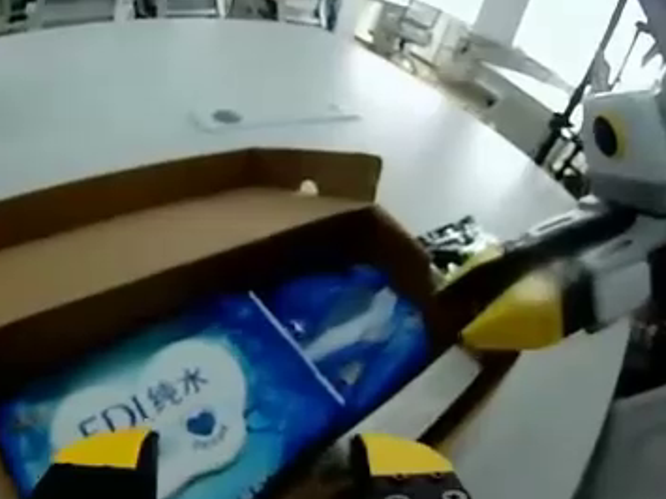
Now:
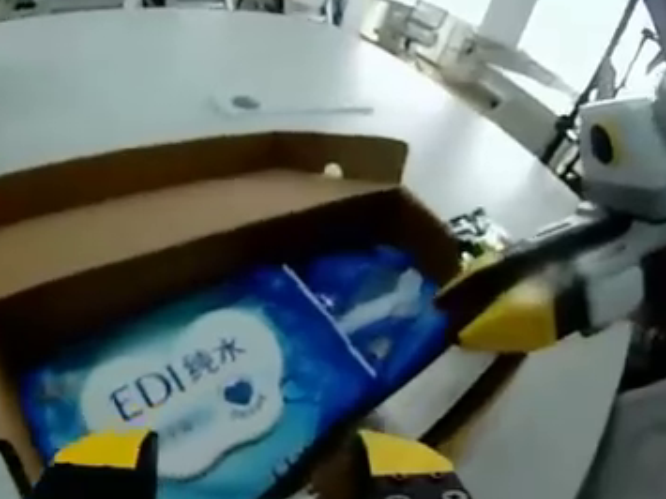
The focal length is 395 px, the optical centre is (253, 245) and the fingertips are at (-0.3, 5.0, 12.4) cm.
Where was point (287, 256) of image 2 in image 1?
[258, 281]
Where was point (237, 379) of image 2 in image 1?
[200, 410]
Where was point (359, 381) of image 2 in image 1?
[326, 409]
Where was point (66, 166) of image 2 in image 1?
[44, 193]
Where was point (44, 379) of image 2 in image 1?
[17, 410]
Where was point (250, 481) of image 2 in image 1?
out of view
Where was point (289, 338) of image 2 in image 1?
[254, 367]
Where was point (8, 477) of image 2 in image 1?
out of view
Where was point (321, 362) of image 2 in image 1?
[286, 391]
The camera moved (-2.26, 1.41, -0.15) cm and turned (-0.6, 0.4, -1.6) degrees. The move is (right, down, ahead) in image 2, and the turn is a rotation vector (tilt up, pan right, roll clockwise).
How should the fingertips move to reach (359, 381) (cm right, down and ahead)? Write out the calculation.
Match in image 1: (326, 409)
Lens distortion: noticeable, but triangulation still works here
Corrected for the turn = (326, 409) rotated by (0.6, -0.4, 1.6) degrees = (318, 406)
Parallax in x = 318 - 359 = -41 px
Pixels from centre = 318 - 253 = 65 px
Depth = (focal length * move right - pixels from centre * move ahead) / parallax = (395 * (-2.26) - 65 * (-0.15)) / (-41) = (-892.7 - (-9.75)) / (-41) = -882.95 / (-41) = 21.5 cm
Right of the camera: about 6.1 cm
Down from the camera: about 7.9 cm
From the fingertips = (right, down, depth) - fingertips = (6.1, 7.9, 21.5) - (-0.3, 5.0, 12.4) = (6.4, 2.9, 9.1) cm
Between the fingers? no
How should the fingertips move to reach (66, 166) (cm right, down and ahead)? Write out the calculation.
Match in image 1: (44, 193)
Lens distortion: too large to triangulate
Estimated depth: about 28.2 cm
Right of the camera: about -14.8 cm
Down from the camera: about -6.3 cm
From the fingertips = (right, down, depth) - fingertips = (-14.8, -6.3, 28.2) - (-0.3, 5.0, 12.4) = (-14.5, -11.3, 15.8) cm
Between the fingers? no
